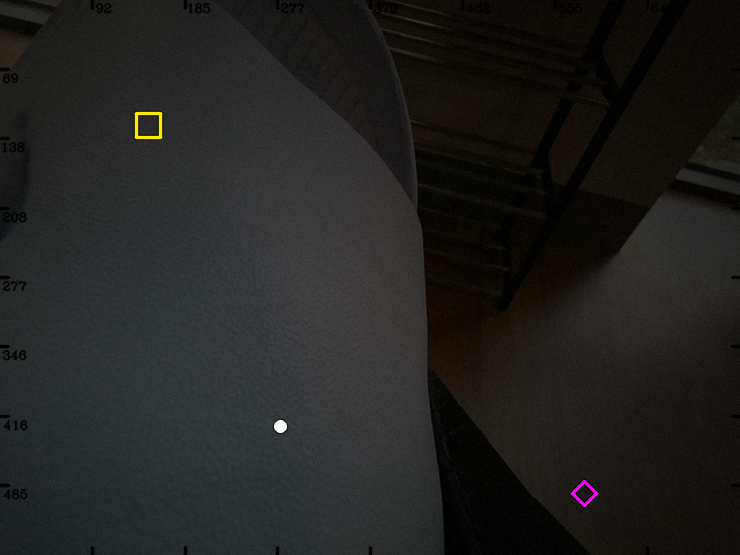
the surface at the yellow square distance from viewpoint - 0.062 m
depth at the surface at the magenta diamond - 0.577 m
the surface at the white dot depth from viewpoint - 0.057 m
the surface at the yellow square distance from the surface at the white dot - 0.044 m
